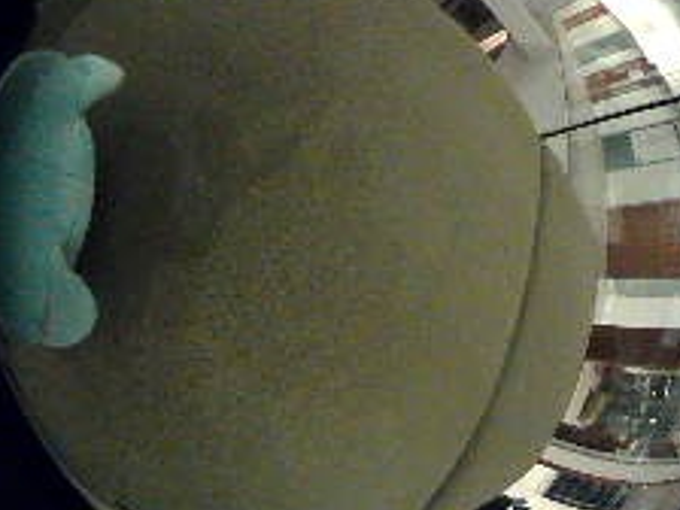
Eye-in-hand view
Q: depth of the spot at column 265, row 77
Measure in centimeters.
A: 10.8 cm
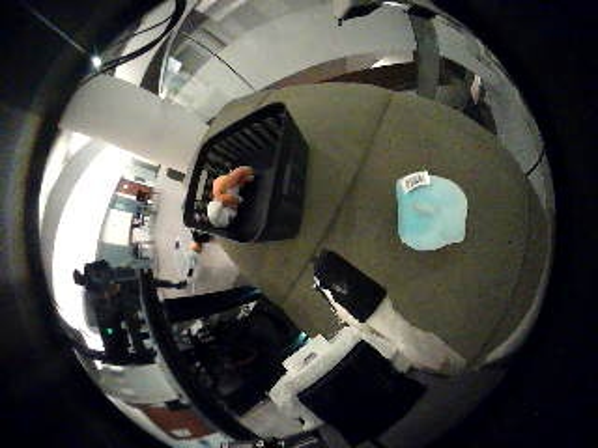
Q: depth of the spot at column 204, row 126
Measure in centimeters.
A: 102.2 cm
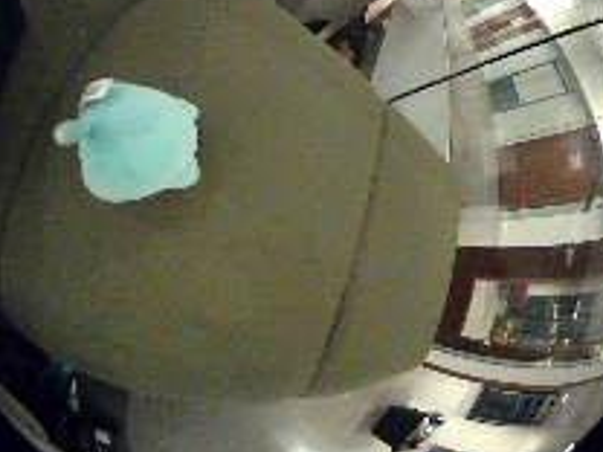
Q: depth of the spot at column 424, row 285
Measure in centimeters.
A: 61.4 cm
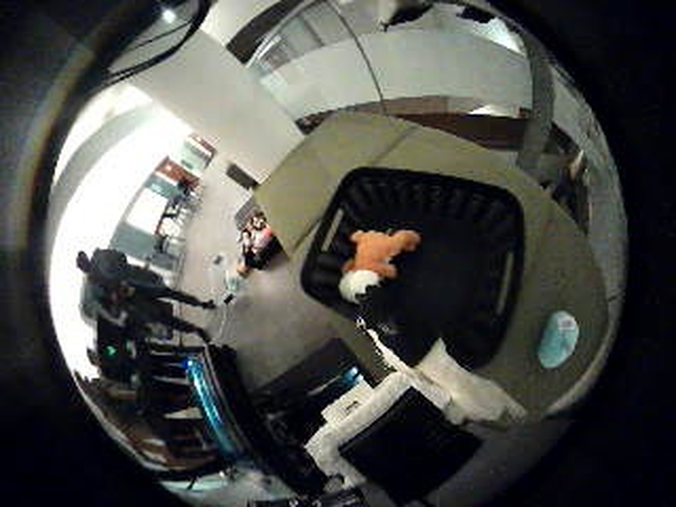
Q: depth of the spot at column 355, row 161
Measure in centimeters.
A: 56.3 cm
